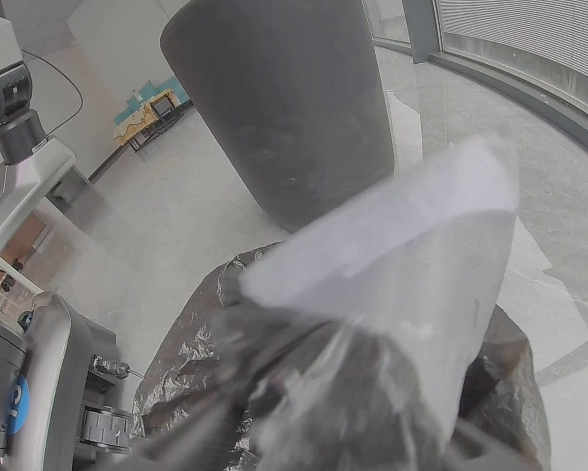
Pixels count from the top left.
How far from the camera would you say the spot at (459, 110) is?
Looks like 0.635 m.
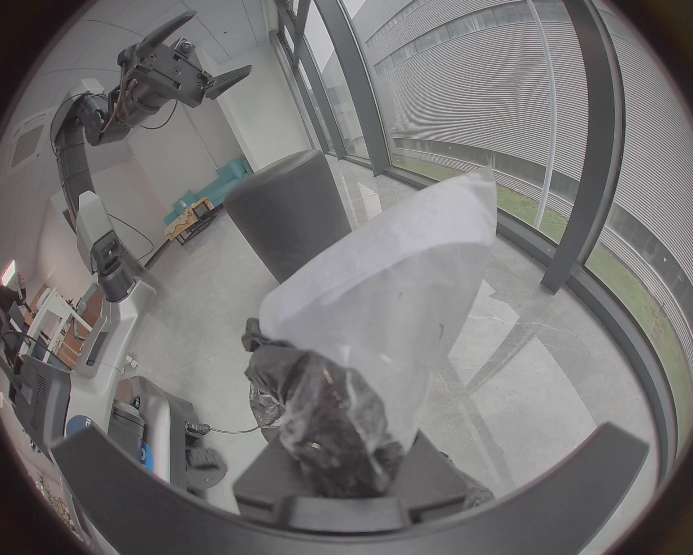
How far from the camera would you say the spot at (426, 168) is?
Looks like 0.992 m.
